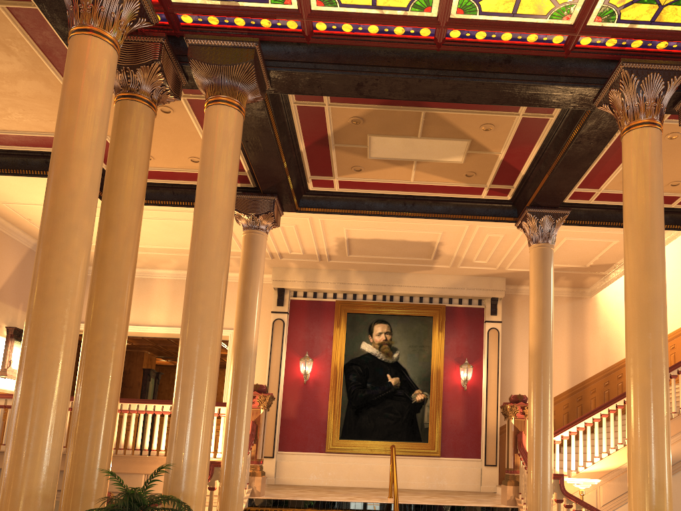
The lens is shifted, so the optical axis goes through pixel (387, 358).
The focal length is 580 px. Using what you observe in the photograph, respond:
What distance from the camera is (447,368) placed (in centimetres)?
1315

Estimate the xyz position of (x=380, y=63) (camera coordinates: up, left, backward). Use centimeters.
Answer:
(287, 9, -562)

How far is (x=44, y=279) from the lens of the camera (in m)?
4.09

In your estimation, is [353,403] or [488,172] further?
[353,403]

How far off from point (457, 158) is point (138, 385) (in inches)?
442

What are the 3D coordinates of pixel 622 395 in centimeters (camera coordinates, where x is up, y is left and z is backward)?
(-61, -392, -955)

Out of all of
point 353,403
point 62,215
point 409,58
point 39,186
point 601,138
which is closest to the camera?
point 62,215

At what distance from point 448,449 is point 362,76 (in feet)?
28.9

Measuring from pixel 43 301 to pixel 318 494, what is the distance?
679 cm

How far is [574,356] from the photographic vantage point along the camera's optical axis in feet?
44.4

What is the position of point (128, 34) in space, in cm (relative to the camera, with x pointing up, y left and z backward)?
(289, 234, -516)

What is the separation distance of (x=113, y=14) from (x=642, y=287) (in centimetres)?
491

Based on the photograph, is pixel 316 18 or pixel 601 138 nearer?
pixel 316 18

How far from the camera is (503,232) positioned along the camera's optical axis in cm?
1053

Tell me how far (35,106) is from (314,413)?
7.80 meters

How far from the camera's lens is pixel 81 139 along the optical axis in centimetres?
429

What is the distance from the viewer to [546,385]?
26.7 feet

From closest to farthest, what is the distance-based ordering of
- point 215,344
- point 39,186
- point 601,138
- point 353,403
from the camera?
1. point 215,344
2. point 601,138
3. point 39,186
4. point 353,403

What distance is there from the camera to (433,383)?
42.8 ft

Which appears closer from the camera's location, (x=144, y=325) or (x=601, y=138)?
(x=601, y=138)

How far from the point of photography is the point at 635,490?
16.1 ft

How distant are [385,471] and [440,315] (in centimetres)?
373

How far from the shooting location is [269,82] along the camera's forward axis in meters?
5.77
